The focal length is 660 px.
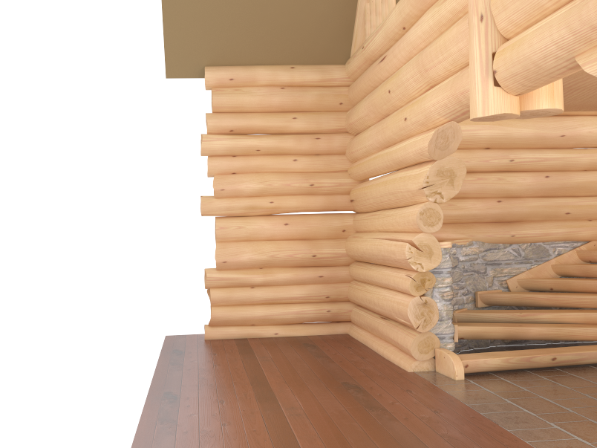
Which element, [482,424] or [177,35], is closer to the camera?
[482,424]

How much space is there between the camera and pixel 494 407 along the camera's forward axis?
20.3ft

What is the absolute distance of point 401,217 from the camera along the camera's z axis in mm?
8292

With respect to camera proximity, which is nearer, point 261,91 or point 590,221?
point 590,221

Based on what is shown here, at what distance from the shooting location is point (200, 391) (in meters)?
7.03

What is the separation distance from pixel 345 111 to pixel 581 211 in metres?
3.87

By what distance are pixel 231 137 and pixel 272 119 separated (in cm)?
71

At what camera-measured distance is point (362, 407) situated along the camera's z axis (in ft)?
20.5

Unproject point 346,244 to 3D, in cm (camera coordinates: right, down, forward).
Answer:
(77, 32, 1069)

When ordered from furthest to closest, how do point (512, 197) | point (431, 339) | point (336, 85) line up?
point (336, 85) > point (512, 197) > point (431, 339)

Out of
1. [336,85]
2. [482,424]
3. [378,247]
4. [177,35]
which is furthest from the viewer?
[336,85]

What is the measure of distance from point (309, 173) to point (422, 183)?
11.6 ft

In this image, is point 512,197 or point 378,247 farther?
point 512,197

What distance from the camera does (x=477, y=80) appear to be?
18.4ft

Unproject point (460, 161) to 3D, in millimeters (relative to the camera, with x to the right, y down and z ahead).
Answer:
(1783, -690, 7386)

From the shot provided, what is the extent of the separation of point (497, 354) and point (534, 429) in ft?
7.47

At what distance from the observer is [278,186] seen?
34.8ft

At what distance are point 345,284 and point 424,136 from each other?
4.14 meters

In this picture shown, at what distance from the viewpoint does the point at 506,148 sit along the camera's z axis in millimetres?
9340

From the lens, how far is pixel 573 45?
443 centimetres

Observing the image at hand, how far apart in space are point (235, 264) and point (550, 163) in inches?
192

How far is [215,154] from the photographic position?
1050 cm

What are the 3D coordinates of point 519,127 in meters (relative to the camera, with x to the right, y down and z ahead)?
(3.03, -1.33, 9.23)
